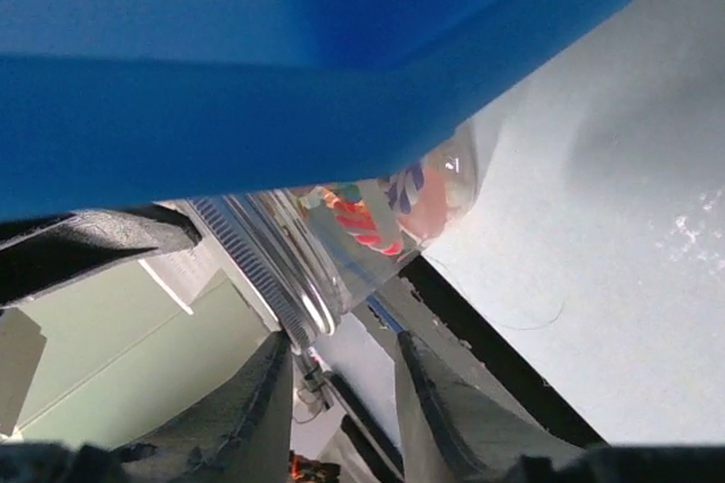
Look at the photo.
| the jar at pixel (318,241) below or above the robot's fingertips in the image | above |
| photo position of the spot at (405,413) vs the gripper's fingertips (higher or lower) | lower |
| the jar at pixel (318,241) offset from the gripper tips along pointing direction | 1 centimetre |
